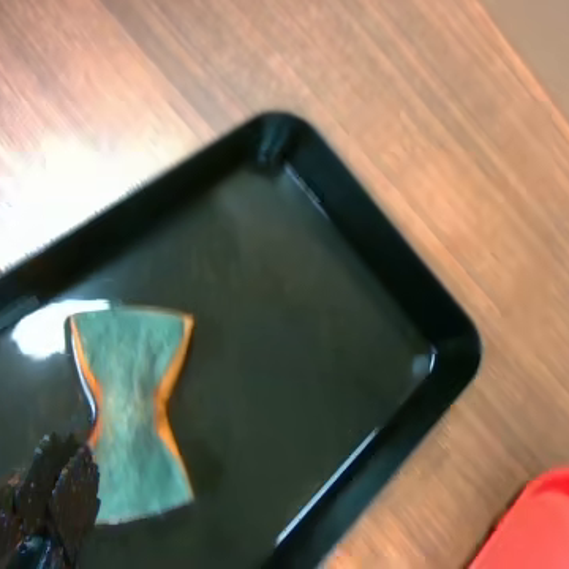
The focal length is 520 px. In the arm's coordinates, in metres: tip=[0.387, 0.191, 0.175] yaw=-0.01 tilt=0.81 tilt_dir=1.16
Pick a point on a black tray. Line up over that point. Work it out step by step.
Black tray: at (388, 308)
Where the gripper would land: (205, 442)
Gap right in the picture ≈ 0.103 m
Gap up in the picture ≈ 0.080 m
Picture right, in the arm's axes = (cos(yaw), sin(yaw)) = (cos(-0.01), sin(-0.01)) = (1.000, -0.010)
Picture up, in the arm's axes = (-sin(yaw), cos(yaw)) = (0.010, 1.000)
Move = gap right × picture right + gap up × picture up = 0.103 × (1.000, -0.010) + 0.080 × (0.010, 1.000) = (0.104, 0.079) m
Target = tip + move = (0.387, 0.191) + (0.104, 0.079) = (0.491, 0.270) m
Distance to move = √(0.104² + 0.079²) = 0.131 m
Lined up already (within 0.02 m)? 0.131 ≥ 0.02, so no
